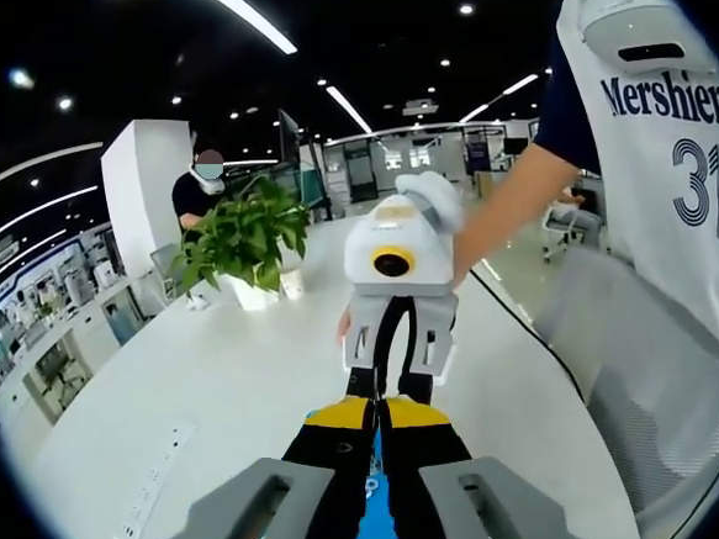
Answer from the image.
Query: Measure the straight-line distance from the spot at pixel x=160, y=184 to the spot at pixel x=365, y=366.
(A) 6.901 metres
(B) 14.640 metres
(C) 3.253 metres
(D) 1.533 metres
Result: (C)
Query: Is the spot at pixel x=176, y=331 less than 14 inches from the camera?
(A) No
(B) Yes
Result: (A)
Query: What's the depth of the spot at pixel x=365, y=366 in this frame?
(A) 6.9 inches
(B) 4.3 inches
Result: (A)
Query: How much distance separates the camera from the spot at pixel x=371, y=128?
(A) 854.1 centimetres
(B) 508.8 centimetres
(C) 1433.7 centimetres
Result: (B)
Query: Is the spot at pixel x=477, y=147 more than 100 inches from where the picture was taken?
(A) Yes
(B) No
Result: (A)
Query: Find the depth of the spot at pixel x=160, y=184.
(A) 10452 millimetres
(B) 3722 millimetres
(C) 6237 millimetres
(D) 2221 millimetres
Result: (D)
